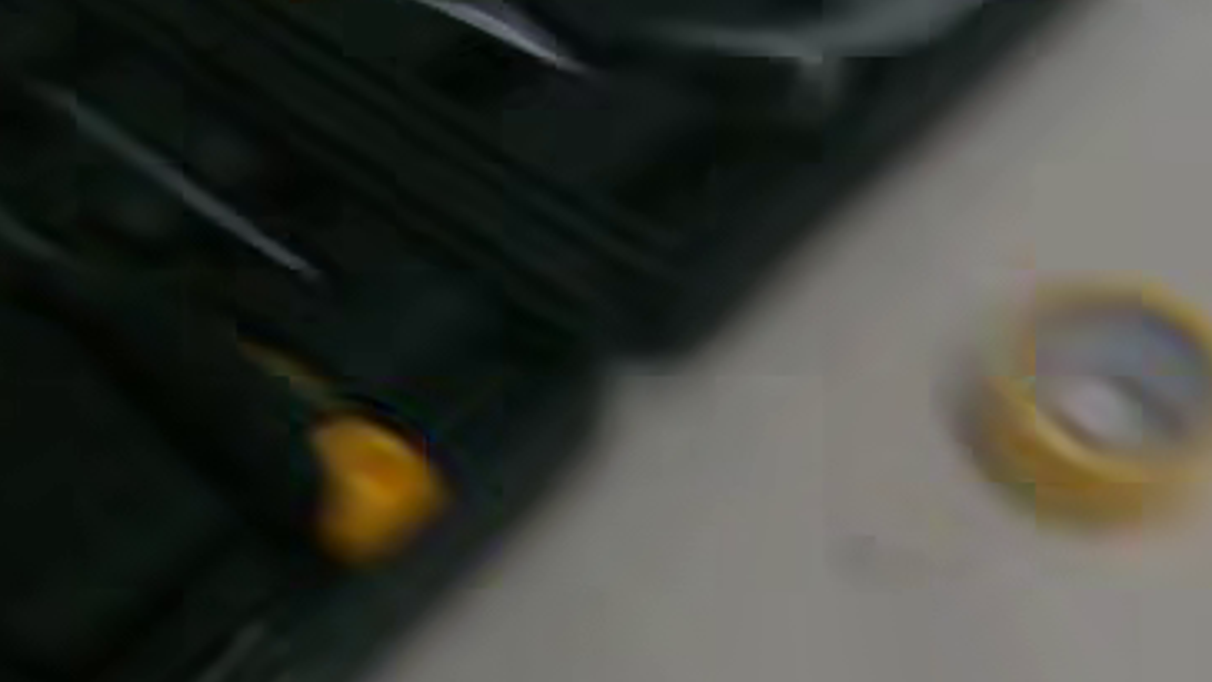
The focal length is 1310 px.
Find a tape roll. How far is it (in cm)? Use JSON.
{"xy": [1110, 384], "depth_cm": 24.8}
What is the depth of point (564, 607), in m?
0.217
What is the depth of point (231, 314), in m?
0.228
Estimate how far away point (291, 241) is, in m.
0.237
